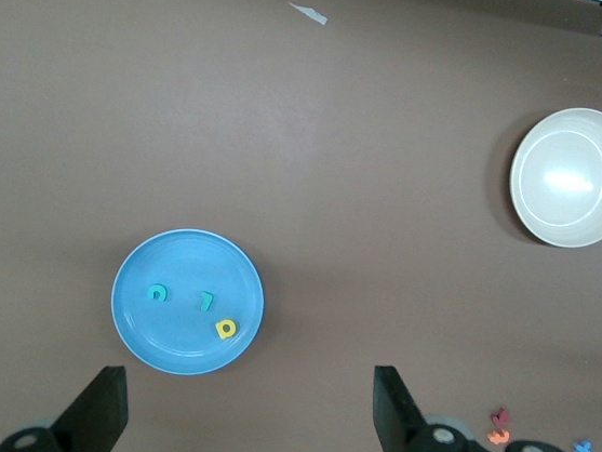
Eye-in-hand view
what depth is the blue plate seen at <186, 281> at
Tell me briefly. Roughly 22.5 inches.
How much is the width of the blue plate seen at <186, 281>? Tell me briefly. 7.8 inches wide.
